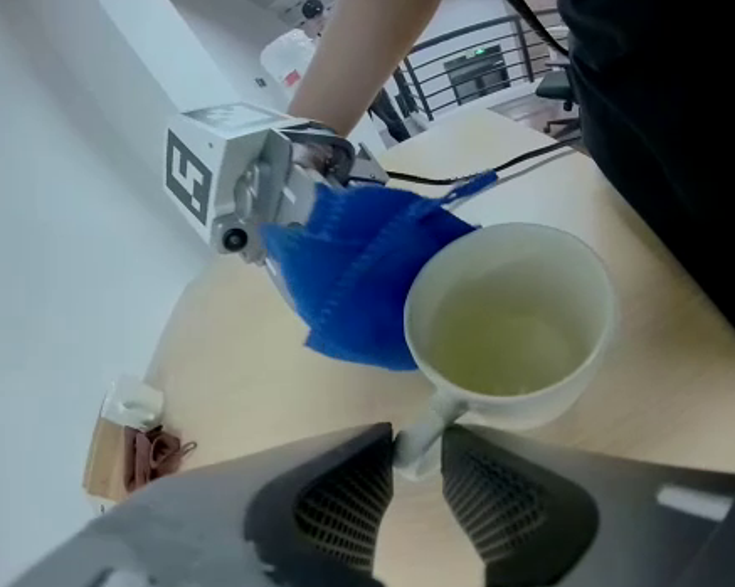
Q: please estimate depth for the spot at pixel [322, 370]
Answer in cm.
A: It's roughly 25.1 cm from the lens.
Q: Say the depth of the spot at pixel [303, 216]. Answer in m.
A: Roughly 0.132 m.
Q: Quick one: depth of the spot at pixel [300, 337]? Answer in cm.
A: It's 30.9 cm away.
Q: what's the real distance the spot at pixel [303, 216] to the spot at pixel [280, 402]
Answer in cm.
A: 21.2 cm
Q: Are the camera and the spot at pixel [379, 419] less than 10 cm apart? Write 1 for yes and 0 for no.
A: 0
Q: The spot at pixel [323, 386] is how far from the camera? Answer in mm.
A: 238 mm.
